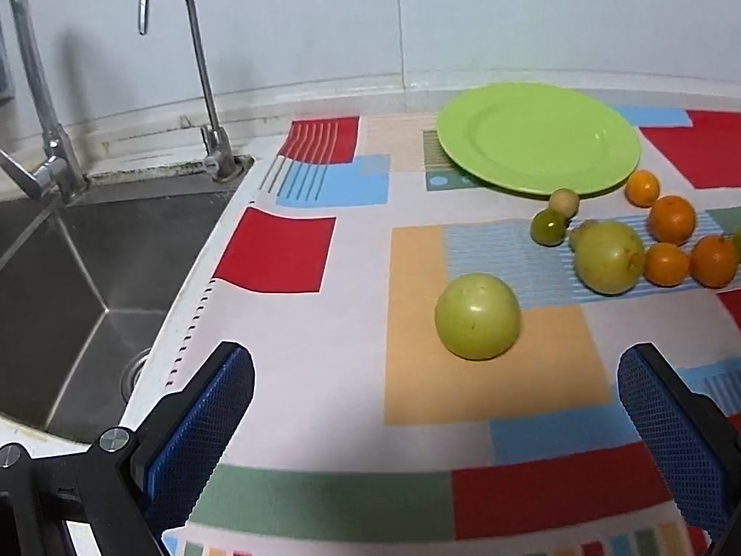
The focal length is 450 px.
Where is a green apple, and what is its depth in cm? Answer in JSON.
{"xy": [478, 316], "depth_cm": 23.9}
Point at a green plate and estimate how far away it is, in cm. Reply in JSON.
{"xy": [538, 139], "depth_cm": 48.2}
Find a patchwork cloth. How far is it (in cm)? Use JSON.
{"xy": [572, 365], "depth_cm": 24.6}
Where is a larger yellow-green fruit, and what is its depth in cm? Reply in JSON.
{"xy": [608, 255], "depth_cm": 27.4}
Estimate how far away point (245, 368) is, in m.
0.101
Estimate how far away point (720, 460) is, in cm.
5.9
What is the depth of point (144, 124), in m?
0.539
